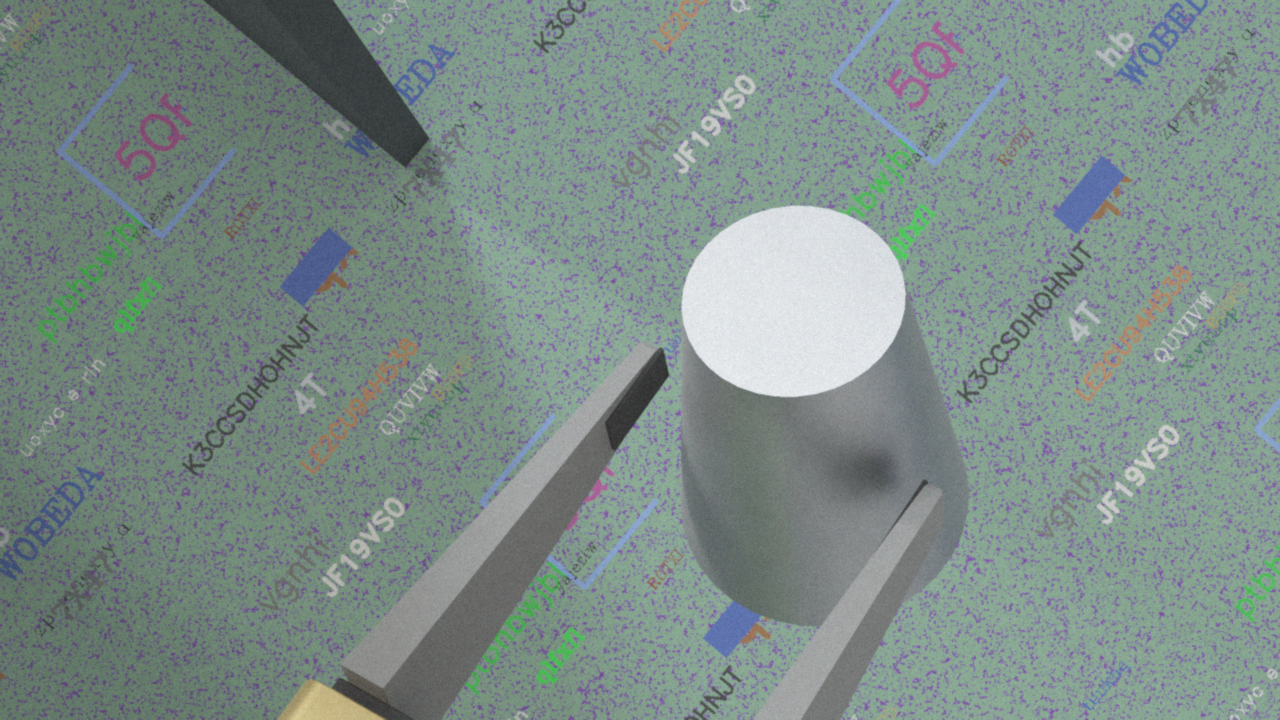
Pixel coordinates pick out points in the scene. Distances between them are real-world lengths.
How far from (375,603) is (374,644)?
93.8 centimetres

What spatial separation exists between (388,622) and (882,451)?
12.3 cm

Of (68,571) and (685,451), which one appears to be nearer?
(685,451)

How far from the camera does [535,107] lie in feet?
5.565

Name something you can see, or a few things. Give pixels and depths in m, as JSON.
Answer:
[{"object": "cup", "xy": [806, 413], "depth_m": 0.749}]

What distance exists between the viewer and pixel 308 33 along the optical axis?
116.9 cm

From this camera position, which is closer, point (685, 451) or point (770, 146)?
point (685, 451)

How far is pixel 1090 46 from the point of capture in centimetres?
169.7

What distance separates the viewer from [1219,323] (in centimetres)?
169.3

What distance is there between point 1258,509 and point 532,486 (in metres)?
0.976

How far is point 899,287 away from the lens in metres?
0.755

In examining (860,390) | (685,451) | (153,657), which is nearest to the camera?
(860,390)

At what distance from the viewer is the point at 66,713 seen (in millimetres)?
1689

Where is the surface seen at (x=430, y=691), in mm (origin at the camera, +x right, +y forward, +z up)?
(-50, 774, -79)

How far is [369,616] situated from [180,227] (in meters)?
0.225

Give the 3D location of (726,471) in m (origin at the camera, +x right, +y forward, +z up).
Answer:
(0.021, 0.779, -0.027)

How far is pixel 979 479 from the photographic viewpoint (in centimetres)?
169.1

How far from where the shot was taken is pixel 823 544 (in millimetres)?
791
